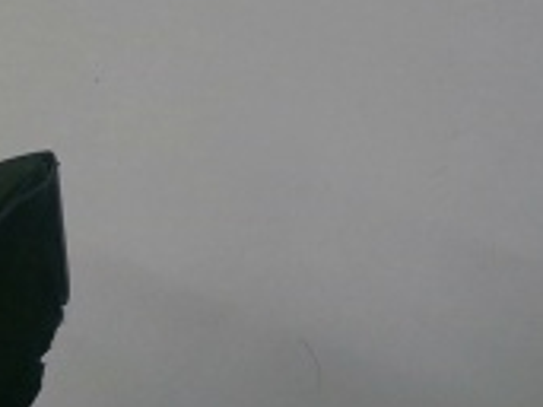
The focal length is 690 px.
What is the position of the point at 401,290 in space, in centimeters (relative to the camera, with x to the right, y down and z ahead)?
(2.8, 1.9, 15.2)

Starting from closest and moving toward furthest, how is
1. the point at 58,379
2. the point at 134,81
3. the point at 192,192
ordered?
the point at 58,379
the point at 192,192
the point at 134,81

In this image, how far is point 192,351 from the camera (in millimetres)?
146

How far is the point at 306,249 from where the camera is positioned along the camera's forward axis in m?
0.160

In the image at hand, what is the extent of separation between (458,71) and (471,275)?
69 mm

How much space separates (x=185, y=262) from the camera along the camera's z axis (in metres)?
0.160

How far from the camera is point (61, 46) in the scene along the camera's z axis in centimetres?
21.5

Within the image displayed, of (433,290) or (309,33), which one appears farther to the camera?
(309,33)

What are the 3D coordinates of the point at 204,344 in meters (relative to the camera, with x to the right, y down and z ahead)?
(-0.014, 0.029, 0.147)

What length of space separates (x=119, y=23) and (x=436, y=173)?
0.115 metres

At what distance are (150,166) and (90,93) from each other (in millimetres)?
37

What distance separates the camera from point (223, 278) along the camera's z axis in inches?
6.17

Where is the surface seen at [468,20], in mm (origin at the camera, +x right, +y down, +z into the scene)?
(61, -57, 210)

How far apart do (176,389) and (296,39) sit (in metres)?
0.114

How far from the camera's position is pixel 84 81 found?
8.03 inches

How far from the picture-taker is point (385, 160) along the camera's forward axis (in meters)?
0.176

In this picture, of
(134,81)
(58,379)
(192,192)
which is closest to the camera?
(58,379)

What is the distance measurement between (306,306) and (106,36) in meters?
0.117

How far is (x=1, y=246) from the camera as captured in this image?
79 millimetres

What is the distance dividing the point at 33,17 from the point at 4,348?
17.2 centimetres

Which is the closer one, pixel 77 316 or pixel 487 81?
pixel 77 316

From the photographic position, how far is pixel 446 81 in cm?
19.3

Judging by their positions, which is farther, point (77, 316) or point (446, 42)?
point (446, 42)
